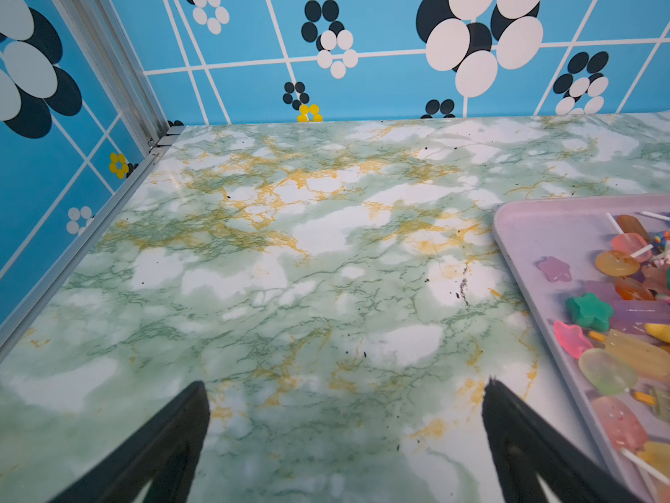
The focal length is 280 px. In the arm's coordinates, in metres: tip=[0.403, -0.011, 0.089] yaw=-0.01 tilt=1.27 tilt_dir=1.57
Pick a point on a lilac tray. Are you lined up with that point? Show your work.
Lilac tray: at (542, 227)
Spot straight below the gripper: (344, 449)
Gap right in the image ≈ 0.176 m
Gap up in the image ≈ 0.148 m
Image right, in the arm's axes = (cos(yaw), sin(yaw)) = (cos(-0.01), sin(-0.01)) = (1.000, -0.010)
Image up, in the arm's axes = (-sin(yaw), cos(yaw)) = (0.010, 1.000)
Move = gap right · image right + gap up · image up = 0.176 · (1.000, -0.010) + 0.148 · (0.010, 1.000) = (0.177, 0.146) m
New position = tip + move = (0.403, -0.011) + (0.177, 0.146) = (0.580, 0.135) m
Distance to move = √(0.177² + 0.146²) = 0.229 m
Lined up (within 0.02 m)? 0.229 ≥ 0.02, so no
